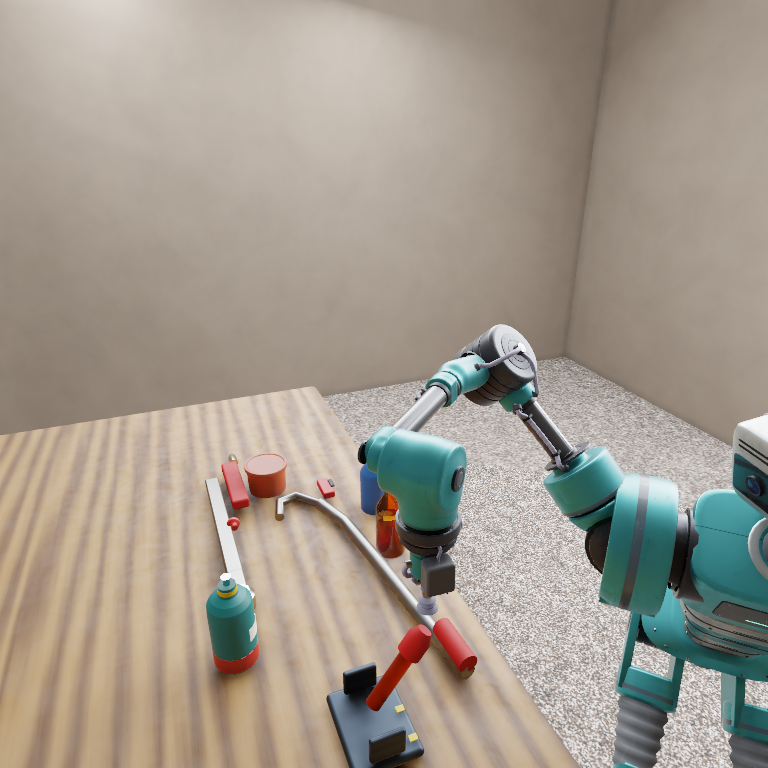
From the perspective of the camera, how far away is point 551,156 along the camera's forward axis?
11.643 ft

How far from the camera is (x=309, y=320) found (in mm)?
3376

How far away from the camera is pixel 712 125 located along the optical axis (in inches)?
112.73

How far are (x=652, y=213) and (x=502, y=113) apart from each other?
40.02 inches

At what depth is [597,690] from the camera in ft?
5.709

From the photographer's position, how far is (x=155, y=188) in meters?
2.826

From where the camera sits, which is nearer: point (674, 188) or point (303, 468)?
point (303, 468)

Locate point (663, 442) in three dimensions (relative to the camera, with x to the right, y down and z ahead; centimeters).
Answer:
(147.1, 30.8, 308.0)

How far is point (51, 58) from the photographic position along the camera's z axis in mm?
2492

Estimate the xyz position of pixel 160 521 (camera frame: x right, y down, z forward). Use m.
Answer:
(-0.469, 0.288, 1.227)

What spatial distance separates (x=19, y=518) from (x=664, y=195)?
3.288 metres

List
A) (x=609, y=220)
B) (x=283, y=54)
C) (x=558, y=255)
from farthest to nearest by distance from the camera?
(x=558, y=255), (x=609, y=220), (x=283, y=54)

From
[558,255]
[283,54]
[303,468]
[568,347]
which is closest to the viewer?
[303,468]

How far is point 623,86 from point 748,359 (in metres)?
1.696

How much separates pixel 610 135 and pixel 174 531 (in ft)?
11.153

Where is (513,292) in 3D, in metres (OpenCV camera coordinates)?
(0.846, -0.598, 3.826)

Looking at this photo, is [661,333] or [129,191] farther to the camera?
[661,333]

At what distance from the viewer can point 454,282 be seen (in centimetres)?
363.4

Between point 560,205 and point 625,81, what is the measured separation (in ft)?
2.444

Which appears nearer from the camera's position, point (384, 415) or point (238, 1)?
point (238, 1)

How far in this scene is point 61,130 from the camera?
2.601 meters

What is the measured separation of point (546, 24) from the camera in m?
3.227

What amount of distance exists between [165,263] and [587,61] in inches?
104.33
